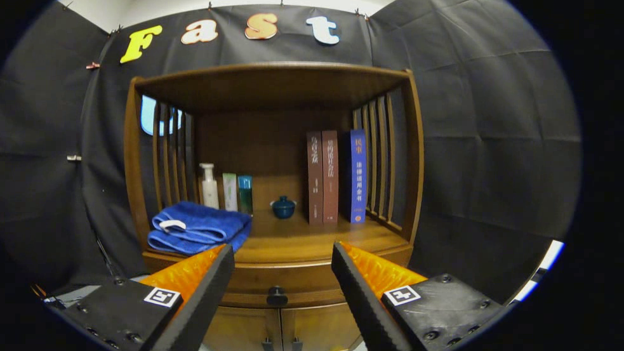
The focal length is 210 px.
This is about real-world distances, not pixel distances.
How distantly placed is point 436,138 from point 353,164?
1.961 feet

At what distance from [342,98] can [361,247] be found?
416mm

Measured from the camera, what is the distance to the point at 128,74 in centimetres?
71.0

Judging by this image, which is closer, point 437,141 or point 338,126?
point 338,126

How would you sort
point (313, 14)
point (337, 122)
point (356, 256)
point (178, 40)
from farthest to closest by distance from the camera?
1. point (313, 14)
2. point (178, 40)
3. point (337, 122)
4. point (356, 256)

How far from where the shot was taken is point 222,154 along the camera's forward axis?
2.034ft

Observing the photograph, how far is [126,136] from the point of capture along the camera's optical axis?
0.837 feet

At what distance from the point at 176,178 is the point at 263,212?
285 millimetres

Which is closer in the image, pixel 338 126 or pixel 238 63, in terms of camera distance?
pixel 338 126

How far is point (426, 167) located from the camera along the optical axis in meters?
0.881

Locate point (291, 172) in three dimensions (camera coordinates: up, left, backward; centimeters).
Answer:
(0.9, 6.5, -66.3)

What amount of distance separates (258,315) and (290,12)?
1.686 m

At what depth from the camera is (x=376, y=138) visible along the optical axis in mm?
537

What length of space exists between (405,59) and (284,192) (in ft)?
3.465

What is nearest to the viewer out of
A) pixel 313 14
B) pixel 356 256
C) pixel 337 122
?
pixel 356 256

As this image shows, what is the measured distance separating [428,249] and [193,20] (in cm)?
203.9

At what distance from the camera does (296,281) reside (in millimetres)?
336

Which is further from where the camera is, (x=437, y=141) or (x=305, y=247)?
(x=437, y=141)

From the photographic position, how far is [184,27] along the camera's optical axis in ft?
2.555

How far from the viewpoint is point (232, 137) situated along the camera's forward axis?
0.619 meters

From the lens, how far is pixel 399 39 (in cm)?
90.8

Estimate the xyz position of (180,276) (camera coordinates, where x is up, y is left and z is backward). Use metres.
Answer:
(-0.065, 0.068, -0.083)

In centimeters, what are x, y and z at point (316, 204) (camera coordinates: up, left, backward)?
(-8.5, -1.2, -52.3)
